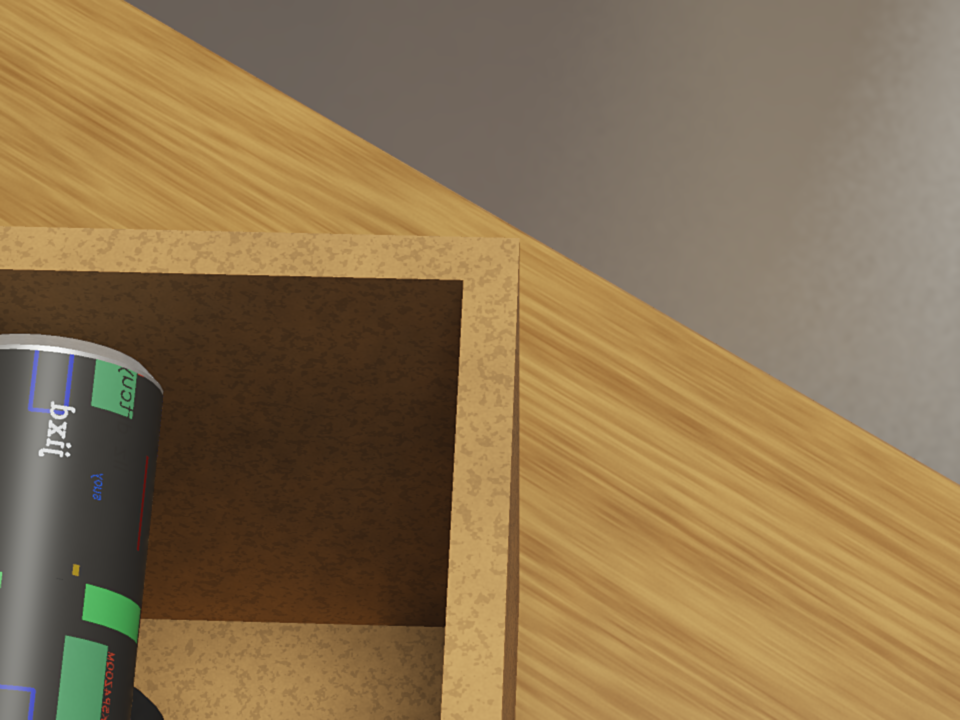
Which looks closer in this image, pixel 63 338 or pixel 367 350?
pixel 63 338

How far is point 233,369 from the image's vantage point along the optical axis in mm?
653

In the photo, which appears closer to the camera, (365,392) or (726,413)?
(365,392)

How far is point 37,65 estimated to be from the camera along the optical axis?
2.897 feet

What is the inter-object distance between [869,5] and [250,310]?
1190mm

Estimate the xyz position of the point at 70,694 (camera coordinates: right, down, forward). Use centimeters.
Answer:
(-8.8, 7.2, 56.7)

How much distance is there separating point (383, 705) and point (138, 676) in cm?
7.0

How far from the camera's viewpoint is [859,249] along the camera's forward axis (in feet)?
5.39

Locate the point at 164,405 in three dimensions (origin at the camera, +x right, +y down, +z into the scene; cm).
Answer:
(-7.9, 1.1, 66.7)

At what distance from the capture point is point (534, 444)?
79.5 centimetres

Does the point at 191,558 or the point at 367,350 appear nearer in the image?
the point at 367,350

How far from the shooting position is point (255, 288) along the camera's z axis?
0.62m

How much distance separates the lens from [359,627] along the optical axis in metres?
0.76

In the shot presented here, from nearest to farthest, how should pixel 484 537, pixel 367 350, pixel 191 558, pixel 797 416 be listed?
pixel 484 537 → pixel 367 350 → pixel 191 558 → pixel 797 416

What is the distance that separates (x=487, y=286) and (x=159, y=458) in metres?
0.12

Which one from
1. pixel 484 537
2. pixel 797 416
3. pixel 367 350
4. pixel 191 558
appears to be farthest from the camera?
pixel 797 416

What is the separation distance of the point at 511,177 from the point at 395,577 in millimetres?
962

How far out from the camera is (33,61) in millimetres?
884

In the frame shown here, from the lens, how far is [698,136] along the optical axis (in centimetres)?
169.6

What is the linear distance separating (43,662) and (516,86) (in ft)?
3.89

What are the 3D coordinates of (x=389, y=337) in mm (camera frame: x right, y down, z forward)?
(-22, -5, 639)

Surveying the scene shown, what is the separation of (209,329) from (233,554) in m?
0.11

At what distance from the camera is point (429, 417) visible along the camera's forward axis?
667 millimetres
